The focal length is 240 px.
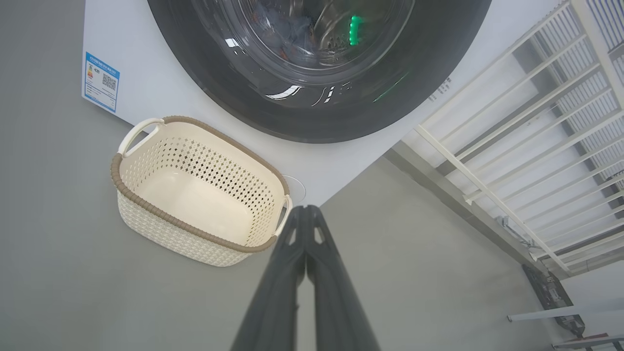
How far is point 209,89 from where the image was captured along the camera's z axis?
40.0cm

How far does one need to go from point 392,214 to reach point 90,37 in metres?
1.071

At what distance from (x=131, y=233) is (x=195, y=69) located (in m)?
0.304

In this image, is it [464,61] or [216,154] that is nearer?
[464,61]

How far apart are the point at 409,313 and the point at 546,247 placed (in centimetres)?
227.8

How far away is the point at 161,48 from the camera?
1.303 ft

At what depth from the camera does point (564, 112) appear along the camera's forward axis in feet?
4.155

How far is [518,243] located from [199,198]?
2499mm

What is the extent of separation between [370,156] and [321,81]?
0.191 meters

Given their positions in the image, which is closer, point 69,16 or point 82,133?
point 82,133

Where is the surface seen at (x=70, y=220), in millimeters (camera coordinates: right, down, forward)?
(-390, 78, 367)

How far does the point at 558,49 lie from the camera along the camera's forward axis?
1079 mm

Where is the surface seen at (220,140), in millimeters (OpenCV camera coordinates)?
(-193, -65, 504)

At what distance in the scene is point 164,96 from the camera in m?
0.457

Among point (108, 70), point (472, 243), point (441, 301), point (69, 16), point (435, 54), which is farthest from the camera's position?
point (472, 243)

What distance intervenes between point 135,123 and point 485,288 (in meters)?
1.598

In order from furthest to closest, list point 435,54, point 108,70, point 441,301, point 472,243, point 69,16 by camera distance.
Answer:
1. point 472,243
2. point 441,301
3. point 69,16
4. point 108,70
5. point 435,54

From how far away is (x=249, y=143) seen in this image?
20.31 inches

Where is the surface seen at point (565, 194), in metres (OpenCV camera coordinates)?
(1.830, 0.162, 1.639)

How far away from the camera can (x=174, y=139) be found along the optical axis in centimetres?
48.0

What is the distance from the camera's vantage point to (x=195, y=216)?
1.651ft

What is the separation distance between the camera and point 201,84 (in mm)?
396
